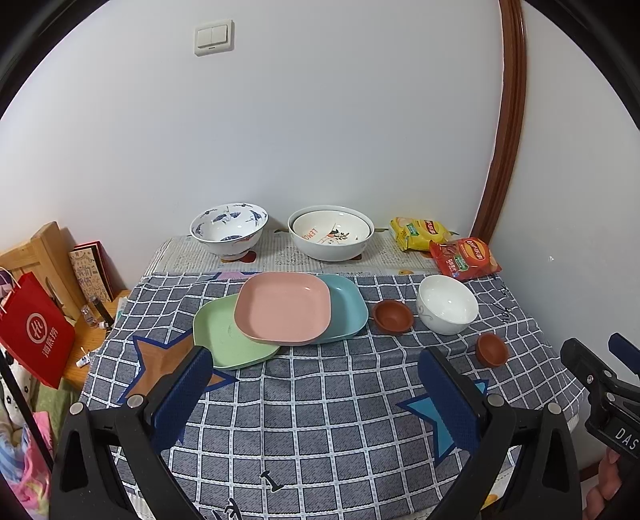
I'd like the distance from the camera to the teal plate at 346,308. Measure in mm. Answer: 432 millimetres
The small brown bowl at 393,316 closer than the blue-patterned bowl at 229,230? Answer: yes
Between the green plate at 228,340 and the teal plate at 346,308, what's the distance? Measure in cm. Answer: 20.9 centimetres
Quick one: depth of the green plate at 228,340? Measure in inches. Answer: 14.6 inches
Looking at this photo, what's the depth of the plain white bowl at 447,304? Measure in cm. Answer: 42.3 centimetres
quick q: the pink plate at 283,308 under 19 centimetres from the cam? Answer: no
